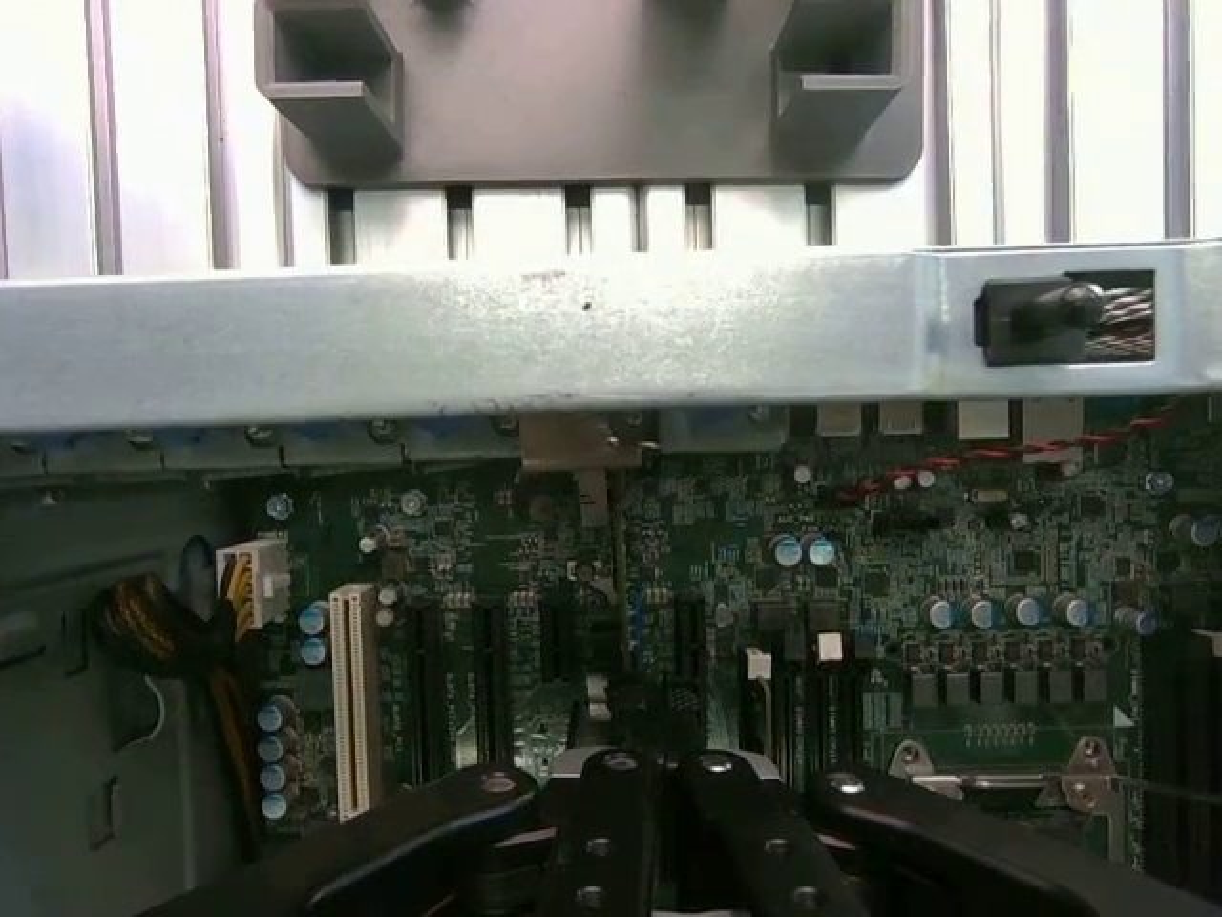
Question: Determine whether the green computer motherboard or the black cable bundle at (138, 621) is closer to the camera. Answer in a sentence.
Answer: That's the black cable bundle.

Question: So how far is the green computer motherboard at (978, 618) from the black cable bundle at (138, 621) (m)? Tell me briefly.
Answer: Looks like 0.222 m.

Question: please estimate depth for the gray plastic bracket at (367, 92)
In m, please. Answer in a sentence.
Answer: It's 0.207 m away.

